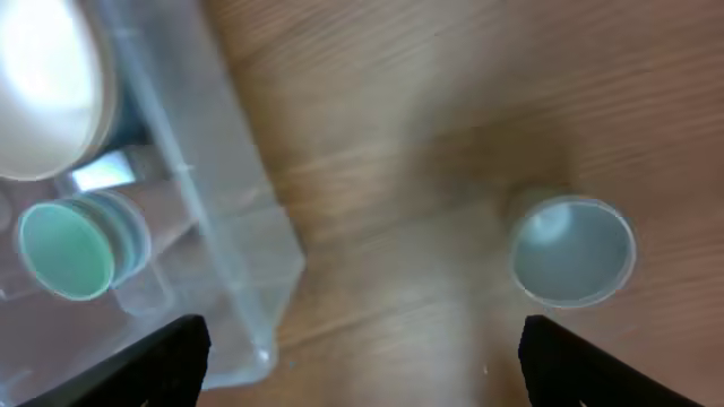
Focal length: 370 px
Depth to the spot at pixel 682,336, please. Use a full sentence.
The distance between the camera and the spot at pixel 682,336 comes out to 32.8 centimeters.

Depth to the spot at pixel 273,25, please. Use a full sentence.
The distance between the camera and the spot at pixel 273,25 comes out to 31.4 centimeters.

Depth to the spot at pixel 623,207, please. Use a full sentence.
The distance between the camera and the spot at pixel 623,207 comes out to 30.5 centimeters.

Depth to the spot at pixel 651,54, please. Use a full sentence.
The distance between the camera and the spot at pixel 651,54 comes out to 27.1 centimeters.

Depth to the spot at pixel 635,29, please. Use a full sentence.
The distance between the camera and the spot at pixel 635,29 comes out to 26.8 centimeters.

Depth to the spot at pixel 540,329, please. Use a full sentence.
The distance between the camera and the spot at pixel 540,329 comes out to 8.5 centimeters.

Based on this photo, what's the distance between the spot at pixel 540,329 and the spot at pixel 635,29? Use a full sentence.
Between the spot at pixel 540,329 and the spot at pixel 635,29, the distance is 29.0 centimeters.

